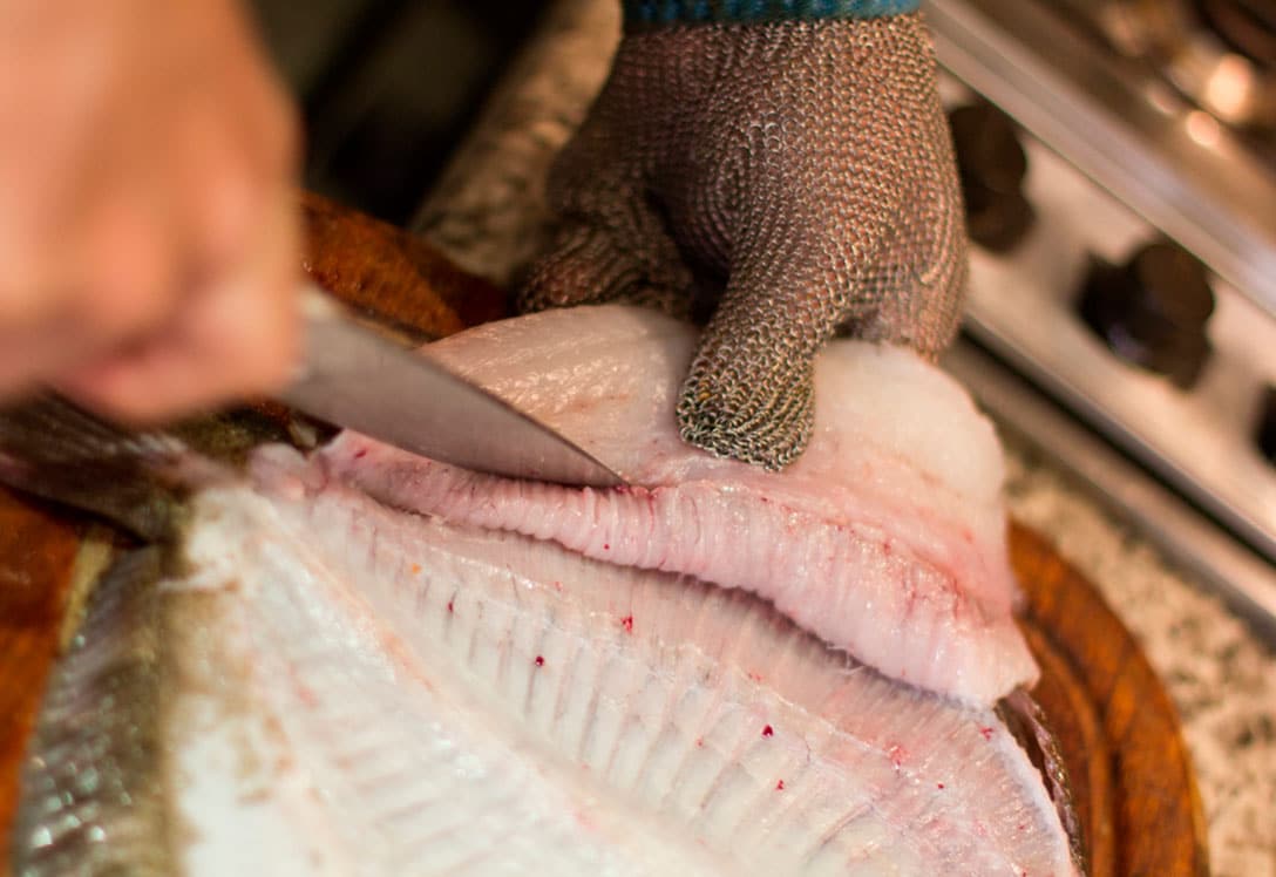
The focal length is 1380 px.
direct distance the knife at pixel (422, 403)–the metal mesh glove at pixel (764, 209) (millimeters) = 108
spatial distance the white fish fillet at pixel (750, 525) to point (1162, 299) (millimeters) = 206
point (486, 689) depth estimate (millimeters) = 306
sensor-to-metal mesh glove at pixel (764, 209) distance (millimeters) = 334
